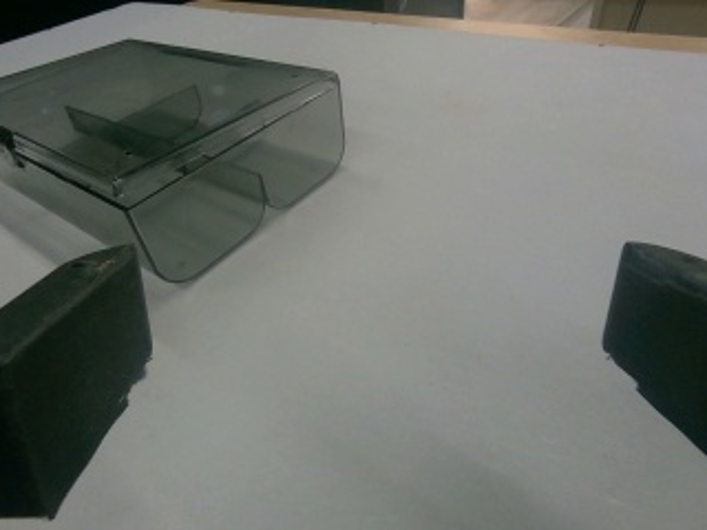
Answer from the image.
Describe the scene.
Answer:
A see-through, grey-tinted plastic container with curved edges sits on a white tabletop at the upper left. Two dark gripper fingers reach in from the left and right sides. The table has a light wooden edge at the back.
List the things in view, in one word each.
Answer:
Container, table, gripper
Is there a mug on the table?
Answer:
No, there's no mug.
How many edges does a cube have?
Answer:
Twelve edges.
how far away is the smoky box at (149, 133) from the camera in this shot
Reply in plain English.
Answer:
The smoky box at (149, 133) appears at a camera distance of 7.7 in.
